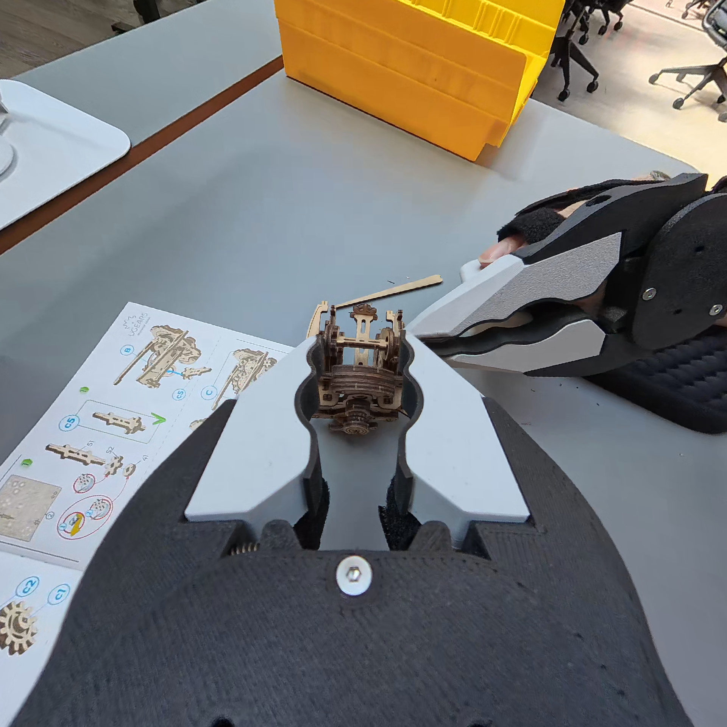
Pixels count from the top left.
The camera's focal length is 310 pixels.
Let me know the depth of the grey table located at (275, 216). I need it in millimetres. 280 mm, roughly.
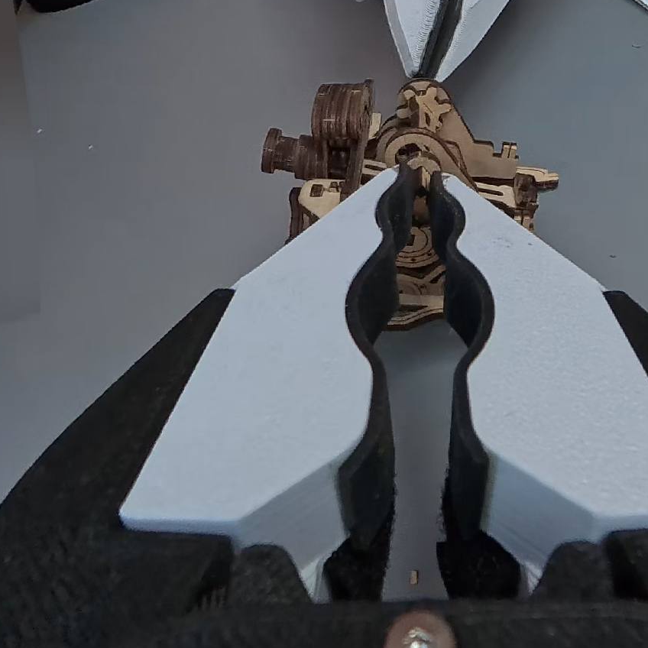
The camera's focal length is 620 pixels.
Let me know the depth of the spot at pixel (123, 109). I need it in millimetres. 324 mm, roughly.
